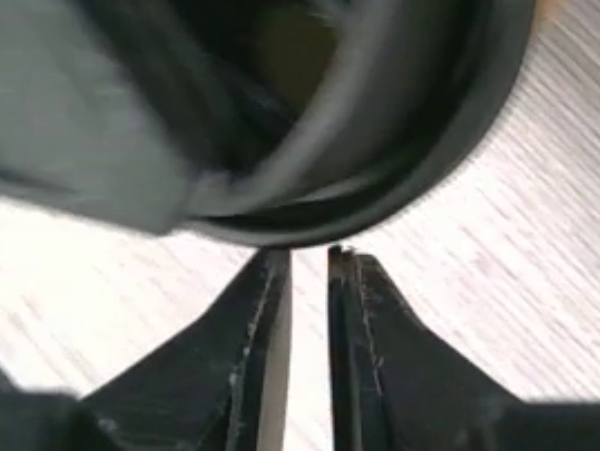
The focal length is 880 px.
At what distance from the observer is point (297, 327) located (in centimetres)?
25.9

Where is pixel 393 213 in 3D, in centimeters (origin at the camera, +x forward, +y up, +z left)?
(12.2, 0.2, -1.3)

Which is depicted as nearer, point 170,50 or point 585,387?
point 170,50

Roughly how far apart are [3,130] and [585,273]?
150 mm

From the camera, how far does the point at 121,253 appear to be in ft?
0.94

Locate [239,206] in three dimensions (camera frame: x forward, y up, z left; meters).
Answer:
(0.114, 0.003, 0.008)

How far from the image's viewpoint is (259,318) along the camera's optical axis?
0.369ft

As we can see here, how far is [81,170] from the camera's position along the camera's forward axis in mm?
107

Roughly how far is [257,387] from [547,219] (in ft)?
0.41

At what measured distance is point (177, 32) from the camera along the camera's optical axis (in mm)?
104

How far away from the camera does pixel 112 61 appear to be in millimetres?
95

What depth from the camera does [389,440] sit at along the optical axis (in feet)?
0.24

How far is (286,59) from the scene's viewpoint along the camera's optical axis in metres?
0.12

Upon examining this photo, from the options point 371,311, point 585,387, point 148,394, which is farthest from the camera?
point 585,387

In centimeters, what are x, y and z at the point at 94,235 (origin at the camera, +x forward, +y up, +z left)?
(28.9, -0.3, 6.7)

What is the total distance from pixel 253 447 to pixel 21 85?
4.8 cm

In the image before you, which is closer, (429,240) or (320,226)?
(320,226)

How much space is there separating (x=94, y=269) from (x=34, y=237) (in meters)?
0.03

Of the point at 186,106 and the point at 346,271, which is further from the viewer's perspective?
the point at 346,271

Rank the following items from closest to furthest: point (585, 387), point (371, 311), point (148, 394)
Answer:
point (148, 394) → point (371, 311) → point (585, 387)

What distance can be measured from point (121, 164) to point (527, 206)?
13.0 cm

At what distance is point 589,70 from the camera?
0.19m

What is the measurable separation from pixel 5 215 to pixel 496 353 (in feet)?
0.58
